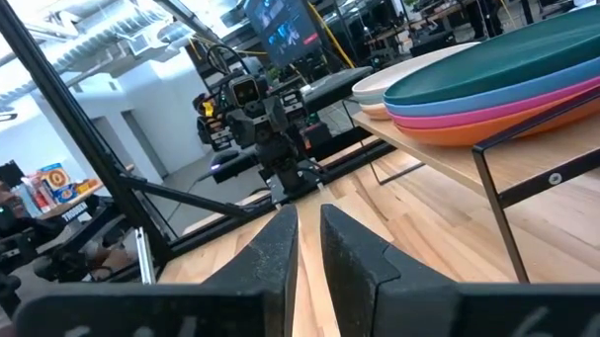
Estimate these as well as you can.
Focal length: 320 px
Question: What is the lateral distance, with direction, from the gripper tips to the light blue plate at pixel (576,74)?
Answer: Right 0.169 m

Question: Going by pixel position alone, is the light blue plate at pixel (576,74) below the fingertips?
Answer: No

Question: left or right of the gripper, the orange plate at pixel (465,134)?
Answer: Right

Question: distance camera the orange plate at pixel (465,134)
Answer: 0.245 m

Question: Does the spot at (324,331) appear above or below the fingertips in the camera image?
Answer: Below

